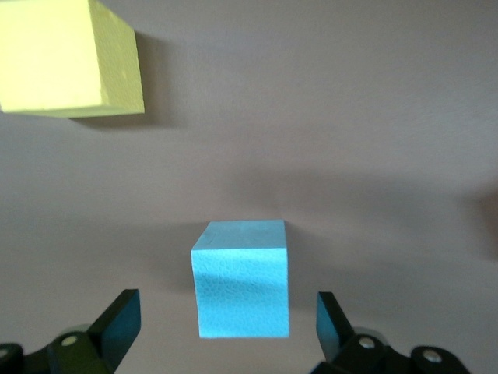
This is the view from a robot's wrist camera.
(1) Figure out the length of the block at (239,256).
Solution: 81mm
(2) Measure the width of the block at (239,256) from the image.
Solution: 57mm
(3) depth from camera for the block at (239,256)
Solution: 181mm
